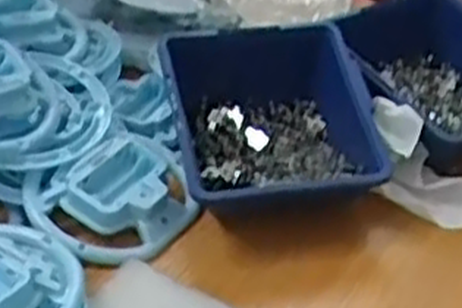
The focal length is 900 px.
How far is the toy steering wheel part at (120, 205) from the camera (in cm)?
53.8
